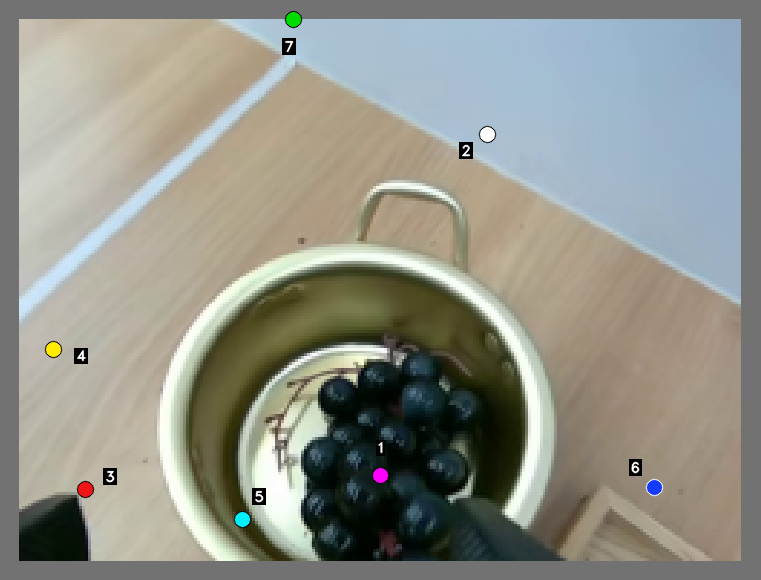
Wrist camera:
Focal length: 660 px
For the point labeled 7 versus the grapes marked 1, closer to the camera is the grapes marked 1.
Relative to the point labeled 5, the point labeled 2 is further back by 12.6 centimeters.
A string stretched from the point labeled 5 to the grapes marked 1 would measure 8.3 centimeters.
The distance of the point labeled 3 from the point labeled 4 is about 8.8 centimeters.
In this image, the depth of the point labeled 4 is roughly 36.5 centimeters.
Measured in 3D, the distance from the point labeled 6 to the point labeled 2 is 22.7 centimeters.
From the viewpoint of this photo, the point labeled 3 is 32.4 centimeters away.
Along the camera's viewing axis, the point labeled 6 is 33.0 centimeters out.
